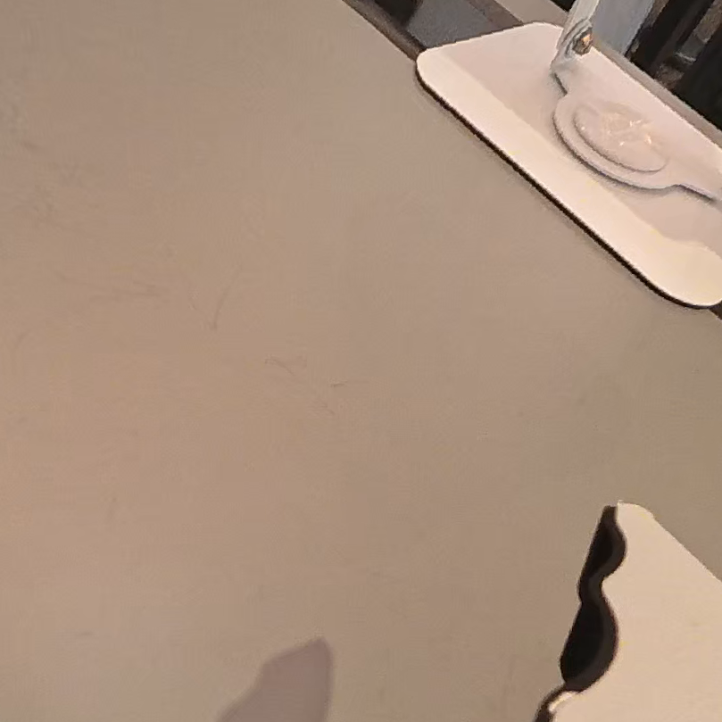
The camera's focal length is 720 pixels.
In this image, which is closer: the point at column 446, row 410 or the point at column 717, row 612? point at column 717, row 612
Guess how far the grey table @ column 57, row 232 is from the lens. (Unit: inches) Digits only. 11.8
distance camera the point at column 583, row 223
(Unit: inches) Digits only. 17.1
